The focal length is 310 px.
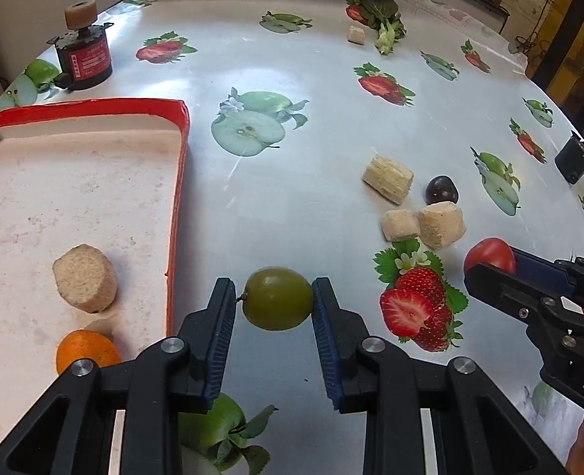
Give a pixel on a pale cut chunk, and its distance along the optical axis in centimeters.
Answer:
(84,277), 12.8 centimeters

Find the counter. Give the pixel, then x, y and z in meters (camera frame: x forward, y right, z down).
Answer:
(287,159), at (0.233, -0.003, -0.060)

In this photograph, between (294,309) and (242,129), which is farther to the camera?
(242,129)

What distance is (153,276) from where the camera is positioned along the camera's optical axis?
16.5cm

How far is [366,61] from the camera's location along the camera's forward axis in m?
0.355

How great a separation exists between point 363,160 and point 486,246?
0.134 meters

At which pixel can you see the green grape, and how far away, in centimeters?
[278,299], 11.2 centimeters

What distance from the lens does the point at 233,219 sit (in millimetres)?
197

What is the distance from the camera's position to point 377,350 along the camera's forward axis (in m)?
0.083

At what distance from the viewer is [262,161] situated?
0.227 metres

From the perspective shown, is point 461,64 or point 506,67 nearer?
point 461,64

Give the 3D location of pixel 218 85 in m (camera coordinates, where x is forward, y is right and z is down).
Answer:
(0.268, -0.071, -0.147)

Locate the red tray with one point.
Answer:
(178,199)

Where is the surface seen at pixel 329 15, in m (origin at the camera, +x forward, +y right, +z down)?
(0.427, 0.071, -0.379)

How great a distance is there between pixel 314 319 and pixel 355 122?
8.54 inches

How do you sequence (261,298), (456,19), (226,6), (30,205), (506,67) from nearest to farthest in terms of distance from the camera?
(261,298) → (30,205) → (226,6) → (456,19) → (506,67)

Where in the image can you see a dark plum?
(440, 189)

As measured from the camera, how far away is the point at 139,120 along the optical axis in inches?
8.23

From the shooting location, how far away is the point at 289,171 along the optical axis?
0.742 ft

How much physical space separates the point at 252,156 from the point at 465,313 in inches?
7.82

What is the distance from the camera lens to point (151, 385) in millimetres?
65

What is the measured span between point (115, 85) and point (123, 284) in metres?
0.219
